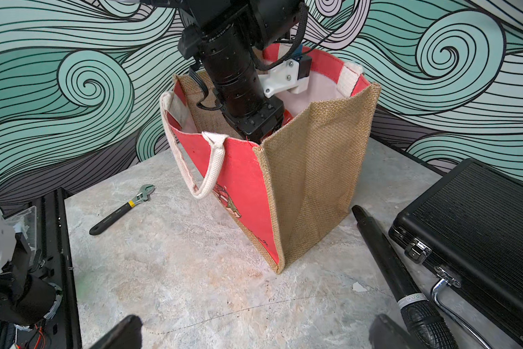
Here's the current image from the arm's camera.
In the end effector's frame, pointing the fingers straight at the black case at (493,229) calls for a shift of 35.6 centimetres right and 10.4 centimetres down.
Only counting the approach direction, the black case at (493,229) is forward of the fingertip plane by 22.2 centimetres.
